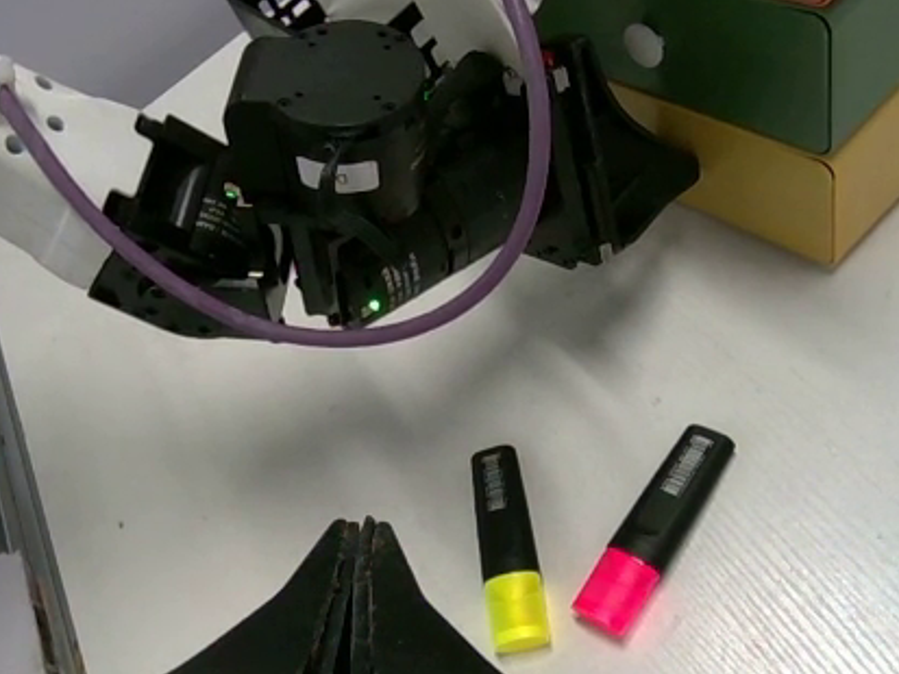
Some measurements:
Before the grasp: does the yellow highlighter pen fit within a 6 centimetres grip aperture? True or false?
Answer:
true
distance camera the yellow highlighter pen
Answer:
40.1 centimetres
